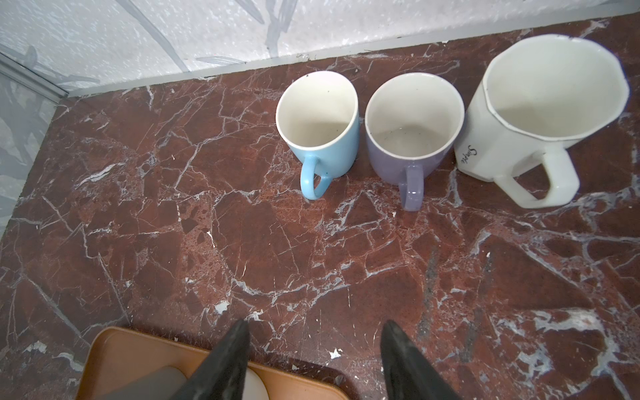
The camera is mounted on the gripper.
Input: How long is a straight line from the fingertips to the purple mug at x=412, y=127?
(a) 26.8 cm (b) 5.7 cm (c) 58.1 cm (d) 12.3 cm
Output: a
Input: Is the white mug at x=540, y=104 sitting left or right of the fingertips?
(a) right (b) left
Output: a
Input: how far do I still have to push forward to be even with the white mug at x=540, y=104
(a) 138.2 cm (b) 67.6 cm (c) 33.0 cm (d) 16.1 cm
Output: d
